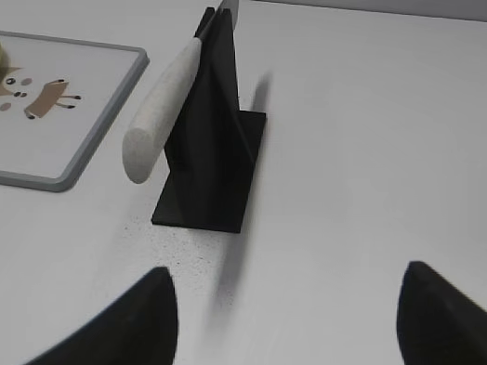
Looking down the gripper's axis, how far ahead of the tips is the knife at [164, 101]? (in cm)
Approximately 18.2 cm

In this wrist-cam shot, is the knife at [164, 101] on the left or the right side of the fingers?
Left

